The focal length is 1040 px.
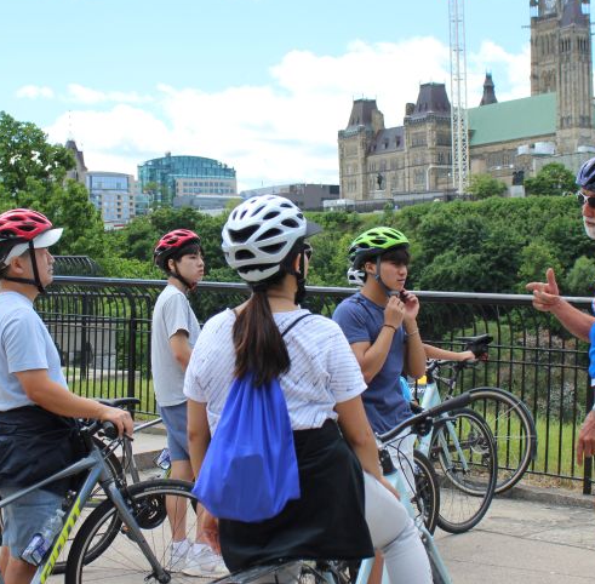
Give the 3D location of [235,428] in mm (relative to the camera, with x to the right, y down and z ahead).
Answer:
(-175, 387, 2960)

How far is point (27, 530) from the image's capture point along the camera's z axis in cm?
422

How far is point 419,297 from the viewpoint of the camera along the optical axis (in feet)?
26.0

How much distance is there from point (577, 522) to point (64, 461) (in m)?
4.00

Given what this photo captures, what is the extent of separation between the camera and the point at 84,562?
14.5ft

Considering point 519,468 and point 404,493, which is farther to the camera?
point 519,468

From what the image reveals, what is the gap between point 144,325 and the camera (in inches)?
403

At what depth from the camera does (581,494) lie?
7.56 meters

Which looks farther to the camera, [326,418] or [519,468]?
[519,468]

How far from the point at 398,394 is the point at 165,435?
5220 mm

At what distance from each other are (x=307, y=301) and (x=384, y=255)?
432 cm

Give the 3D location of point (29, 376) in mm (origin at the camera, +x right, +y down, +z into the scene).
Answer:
(-1054, 332, 4122)

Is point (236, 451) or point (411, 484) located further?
point (411, 484)

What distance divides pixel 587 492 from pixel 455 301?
1.72 meters

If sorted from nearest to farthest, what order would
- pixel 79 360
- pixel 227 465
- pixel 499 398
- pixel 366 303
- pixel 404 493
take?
pixel 227 465, pixel 404 493, pixel 366 303, pixel 499 398, pixel 79 360

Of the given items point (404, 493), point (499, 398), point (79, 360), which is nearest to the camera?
point (404, 493)

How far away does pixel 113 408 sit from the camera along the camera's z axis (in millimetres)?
4372

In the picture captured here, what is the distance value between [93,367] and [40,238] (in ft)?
23.1

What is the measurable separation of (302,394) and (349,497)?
0.33m

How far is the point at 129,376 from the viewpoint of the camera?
10170 mm

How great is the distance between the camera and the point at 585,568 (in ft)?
19.2

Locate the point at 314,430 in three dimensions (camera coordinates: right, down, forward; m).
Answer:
(0.05, 0.40, 3.02)

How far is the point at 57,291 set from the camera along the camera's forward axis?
1113 cm
